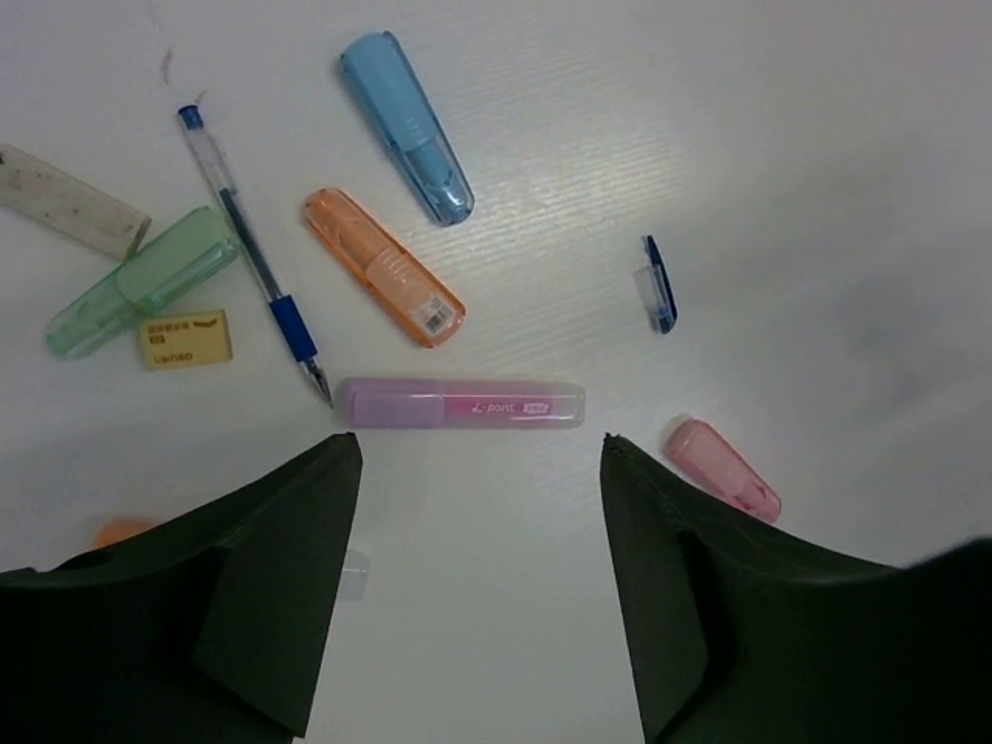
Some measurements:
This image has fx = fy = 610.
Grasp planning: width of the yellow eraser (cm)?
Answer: 2.1 centimetres
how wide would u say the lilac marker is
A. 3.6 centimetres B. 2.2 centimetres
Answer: B
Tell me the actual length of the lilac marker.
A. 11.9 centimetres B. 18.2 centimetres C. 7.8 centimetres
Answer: A
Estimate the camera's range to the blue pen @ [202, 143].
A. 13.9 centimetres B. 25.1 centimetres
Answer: B
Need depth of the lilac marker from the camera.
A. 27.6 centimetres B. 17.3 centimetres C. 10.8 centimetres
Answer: A
